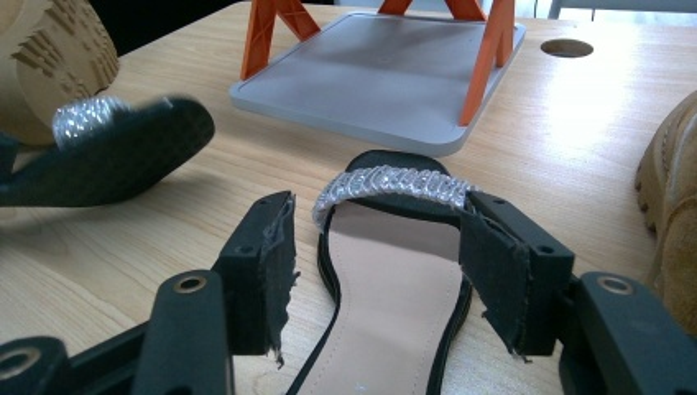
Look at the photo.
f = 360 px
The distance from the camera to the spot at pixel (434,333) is 15.8 cm.
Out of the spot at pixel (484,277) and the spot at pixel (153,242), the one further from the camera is the spot at pixel (153,242).
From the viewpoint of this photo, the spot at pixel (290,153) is 29.4 cm away.
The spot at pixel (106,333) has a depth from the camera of 19.3 cm.
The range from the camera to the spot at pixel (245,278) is 7.3 cm.
